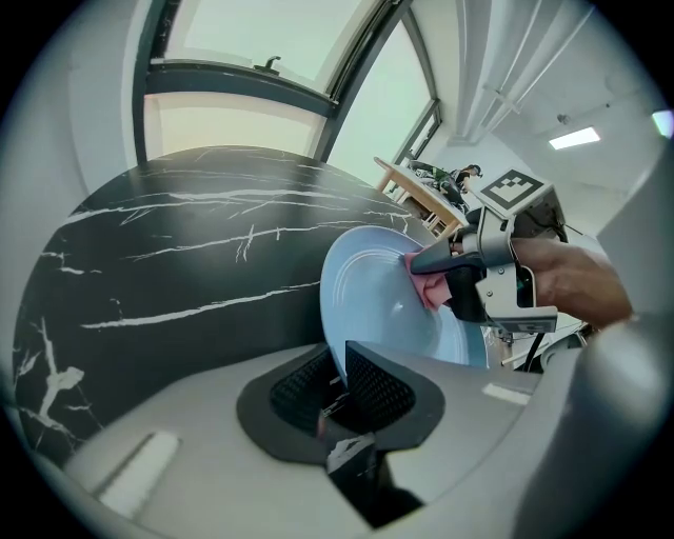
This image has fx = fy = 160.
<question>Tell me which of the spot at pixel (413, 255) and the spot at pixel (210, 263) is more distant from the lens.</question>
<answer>The spot at pixel (413, 255).</answer>
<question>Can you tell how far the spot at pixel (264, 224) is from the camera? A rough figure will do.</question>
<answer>18 centimeters.</answer>
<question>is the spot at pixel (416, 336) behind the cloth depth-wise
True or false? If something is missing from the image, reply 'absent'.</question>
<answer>False.</answer>
